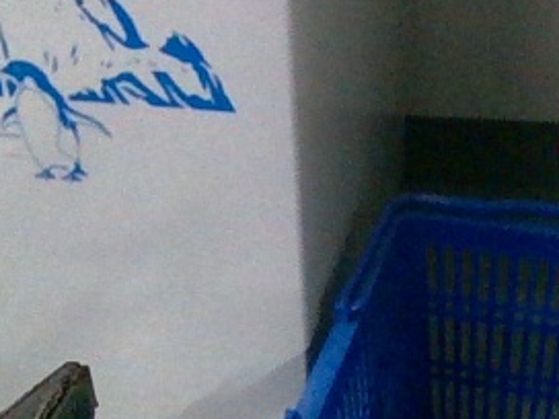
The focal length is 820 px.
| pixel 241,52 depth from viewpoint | 468 millimeters |
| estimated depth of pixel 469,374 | 731 millimeters |
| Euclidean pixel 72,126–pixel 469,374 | 419 millimeters |
